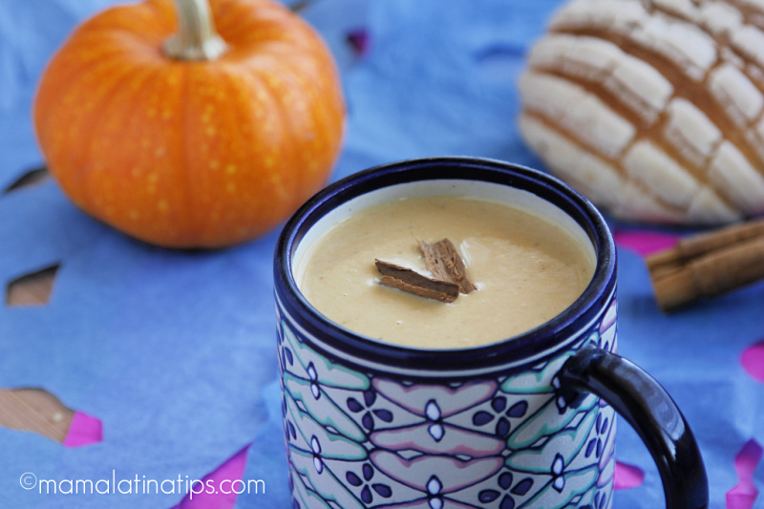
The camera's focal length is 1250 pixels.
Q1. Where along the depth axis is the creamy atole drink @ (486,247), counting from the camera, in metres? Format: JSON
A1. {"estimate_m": 0.34}

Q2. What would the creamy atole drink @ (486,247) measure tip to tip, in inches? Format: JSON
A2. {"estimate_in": 3}

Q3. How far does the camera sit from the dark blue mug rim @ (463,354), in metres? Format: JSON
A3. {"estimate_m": 0.28}

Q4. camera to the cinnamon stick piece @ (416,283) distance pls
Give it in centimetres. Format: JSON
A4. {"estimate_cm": 32}

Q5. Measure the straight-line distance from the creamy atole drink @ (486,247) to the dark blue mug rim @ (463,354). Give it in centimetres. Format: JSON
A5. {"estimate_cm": 6}

